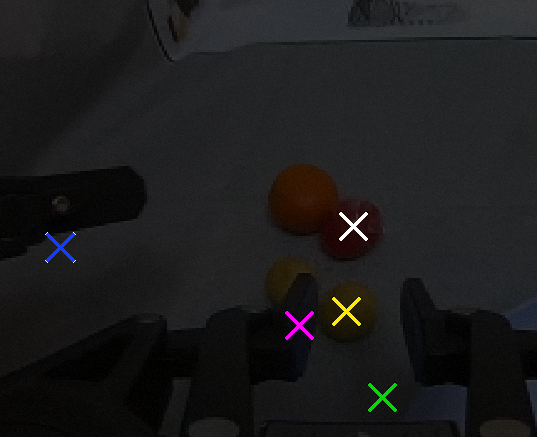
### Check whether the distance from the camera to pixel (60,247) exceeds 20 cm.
Yes.

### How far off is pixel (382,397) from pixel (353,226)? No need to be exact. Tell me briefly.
Best guess: 9 cm.

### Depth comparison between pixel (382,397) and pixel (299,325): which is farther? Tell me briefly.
Looks like pixel (382,397).

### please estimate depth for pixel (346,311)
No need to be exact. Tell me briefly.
Looks like 22 cm.

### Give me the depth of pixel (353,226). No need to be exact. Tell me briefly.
The depth is 25 cm.

